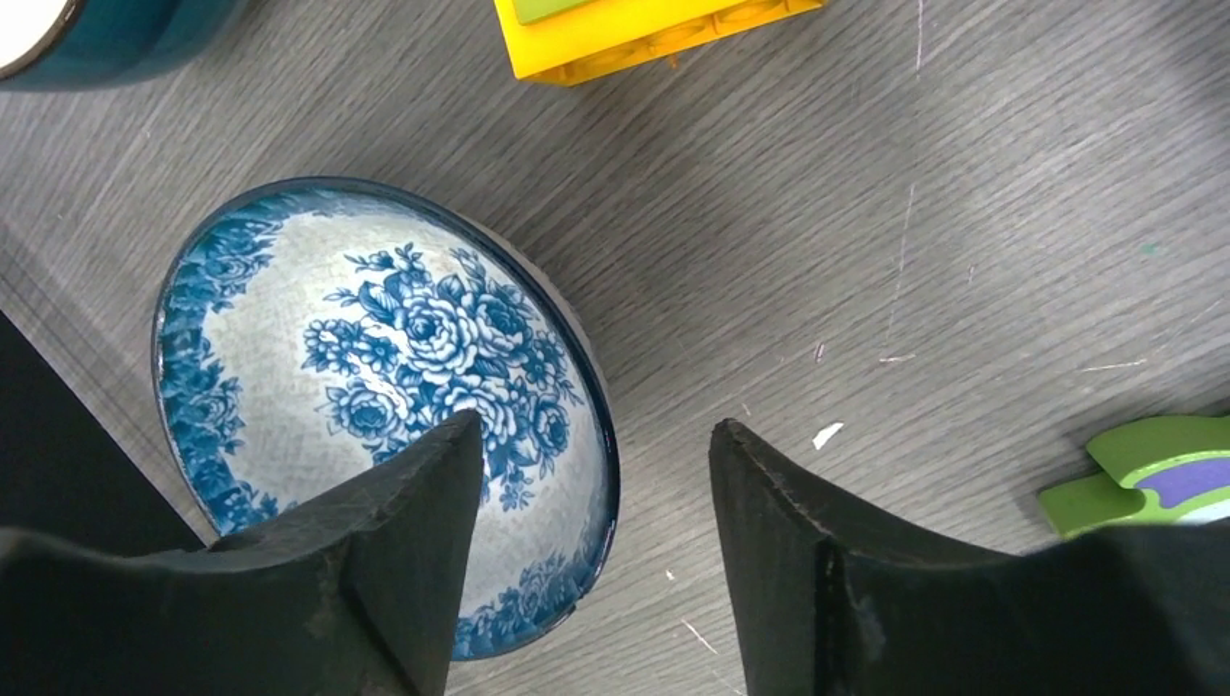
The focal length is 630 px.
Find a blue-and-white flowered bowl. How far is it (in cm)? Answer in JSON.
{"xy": [360, 319], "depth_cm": 16.6}
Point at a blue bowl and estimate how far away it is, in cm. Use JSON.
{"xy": [109, 42], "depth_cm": 12.8}
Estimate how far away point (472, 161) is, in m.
0.171
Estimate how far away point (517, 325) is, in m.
0.162
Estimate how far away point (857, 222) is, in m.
0.150
